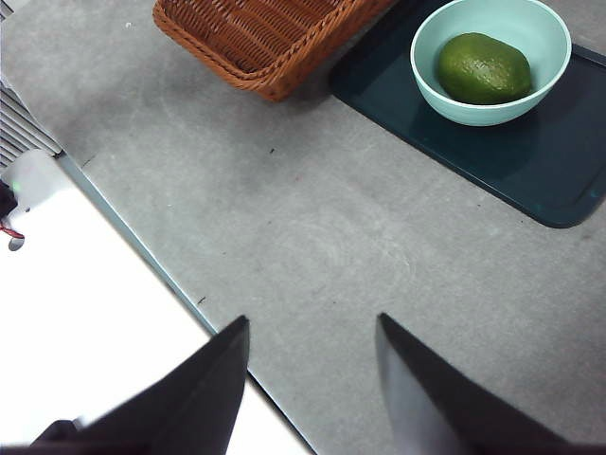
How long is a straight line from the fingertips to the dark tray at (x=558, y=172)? 30.7cm.
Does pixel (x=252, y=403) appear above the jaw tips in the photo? No.
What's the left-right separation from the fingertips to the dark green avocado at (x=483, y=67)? Right: 13.8cm.
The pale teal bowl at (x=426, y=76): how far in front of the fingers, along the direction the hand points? 29.1cm.
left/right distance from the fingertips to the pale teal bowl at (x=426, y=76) Right: 10.1cm.
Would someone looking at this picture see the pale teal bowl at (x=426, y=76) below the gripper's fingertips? No.
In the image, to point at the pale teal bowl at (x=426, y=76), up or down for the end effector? Up.
